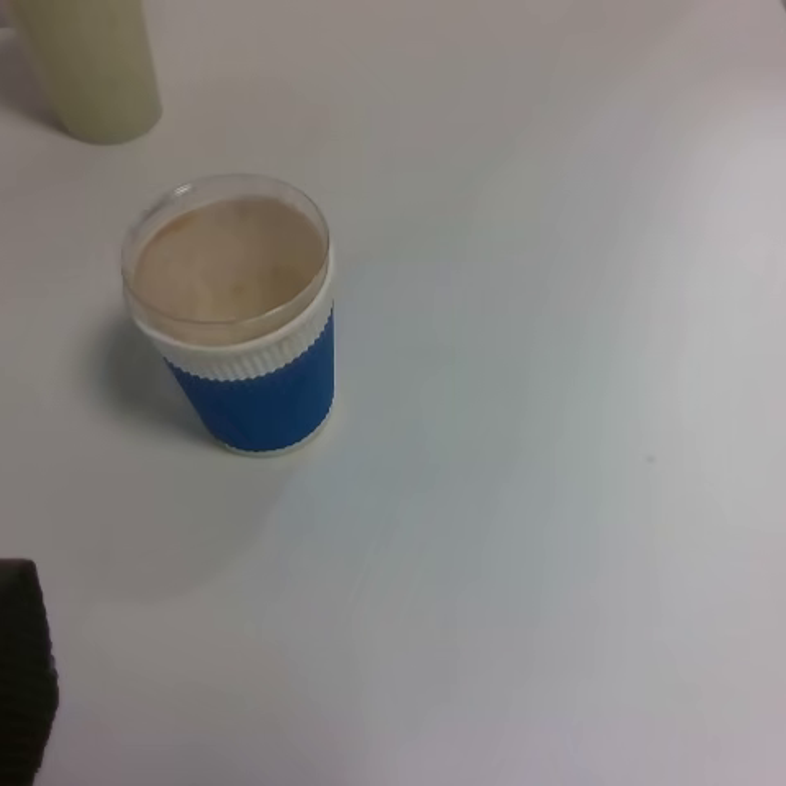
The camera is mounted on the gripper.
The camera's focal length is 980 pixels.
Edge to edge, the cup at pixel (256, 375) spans 2.7 inches.
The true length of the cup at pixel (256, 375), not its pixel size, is 4.1 inches.
